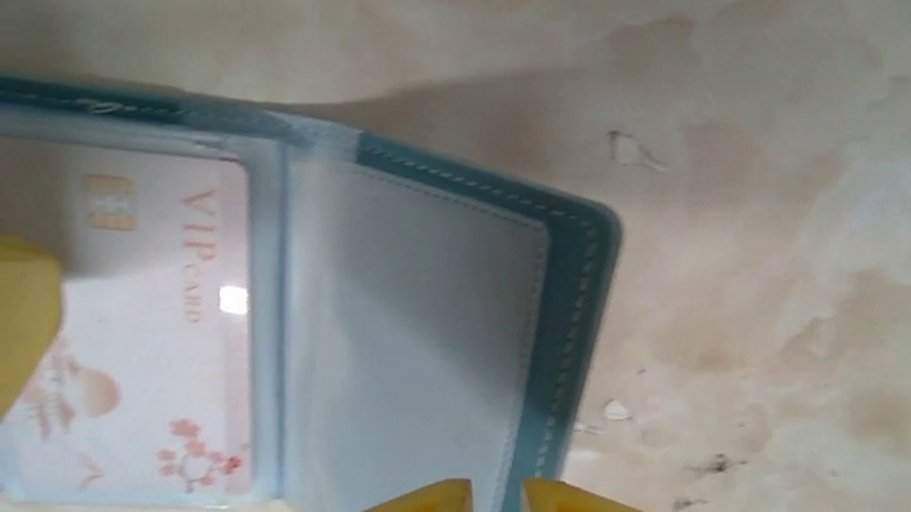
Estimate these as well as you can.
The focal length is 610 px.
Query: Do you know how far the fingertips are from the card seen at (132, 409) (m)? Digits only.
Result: 0.098
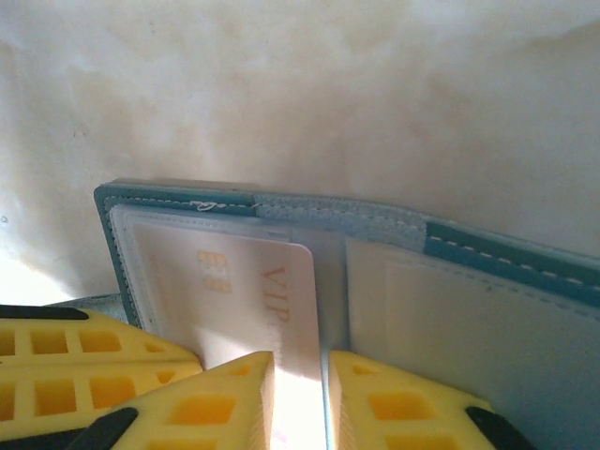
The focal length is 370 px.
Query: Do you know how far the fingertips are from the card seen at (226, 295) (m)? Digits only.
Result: 0.027
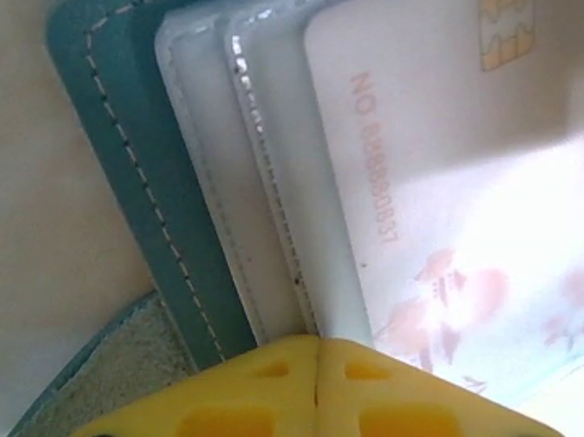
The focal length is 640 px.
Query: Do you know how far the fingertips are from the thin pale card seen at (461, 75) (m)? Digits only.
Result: 0.047
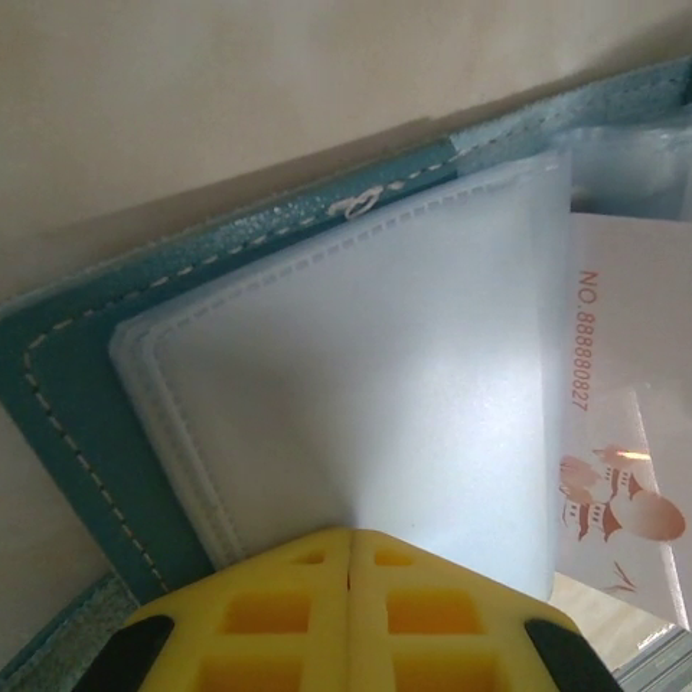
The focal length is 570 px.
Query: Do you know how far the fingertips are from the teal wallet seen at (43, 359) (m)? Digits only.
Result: 0.059
